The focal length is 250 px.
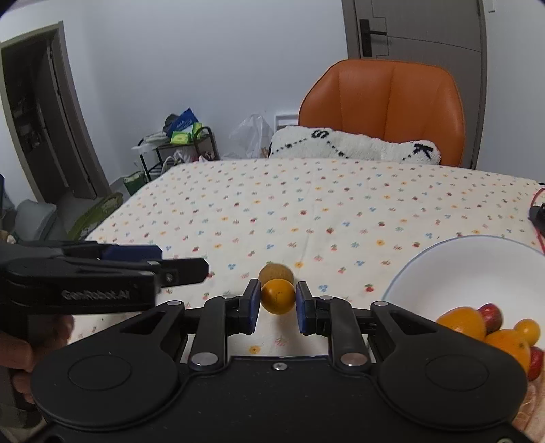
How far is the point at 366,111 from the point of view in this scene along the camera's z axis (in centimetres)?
64.1

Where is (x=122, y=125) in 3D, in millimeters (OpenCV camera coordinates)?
(-1495, -952, 1948)

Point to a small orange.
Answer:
(278, 295)

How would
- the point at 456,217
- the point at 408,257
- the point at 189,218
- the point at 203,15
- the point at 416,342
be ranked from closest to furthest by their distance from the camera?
1. the point at 416,342
2. the point at 408,257
3. the point at 456,217
4. the point at 189,218
5. the point at 203,15

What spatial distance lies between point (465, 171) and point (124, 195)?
2.611m

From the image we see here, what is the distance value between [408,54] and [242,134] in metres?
1.119

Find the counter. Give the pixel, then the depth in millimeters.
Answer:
(307, 211), 289 millimeters

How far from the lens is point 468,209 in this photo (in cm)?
24.7

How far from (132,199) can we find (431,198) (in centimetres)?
46.1

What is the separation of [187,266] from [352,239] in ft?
0.514

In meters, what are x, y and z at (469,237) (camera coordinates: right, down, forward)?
(0.151, 0.009, 0.163)

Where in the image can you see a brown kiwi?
[275, 273]

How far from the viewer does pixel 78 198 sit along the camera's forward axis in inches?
96.08

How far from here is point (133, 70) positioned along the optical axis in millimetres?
1571

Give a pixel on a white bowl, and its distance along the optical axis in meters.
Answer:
[460,266], 0.159 meters

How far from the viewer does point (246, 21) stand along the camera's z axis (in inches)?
47.70

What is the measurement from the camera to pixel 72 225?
6.420 ft

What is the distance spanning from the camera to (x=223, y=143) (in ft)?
5.954

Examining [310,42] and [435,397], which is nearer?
[435,397]

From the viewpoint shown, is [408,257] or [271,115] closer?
[408,257]

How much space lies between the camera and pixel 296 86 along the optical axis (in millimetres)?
1423
